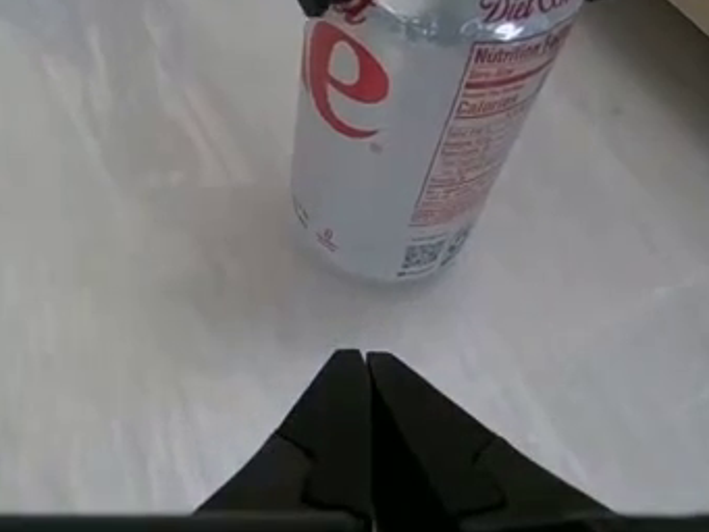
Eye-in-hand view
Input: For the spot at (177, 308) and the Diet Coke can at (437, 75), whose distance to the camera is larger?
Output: The spot at (177, 308)
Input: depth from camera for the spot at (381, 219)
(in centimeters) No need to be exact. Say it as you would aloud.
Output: Twenty centimetres
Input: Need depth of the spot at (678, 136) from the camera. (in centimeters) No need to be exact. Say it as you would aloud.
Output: Thirty centimetres
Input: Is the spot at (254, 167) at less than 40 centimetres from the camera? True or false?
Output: True
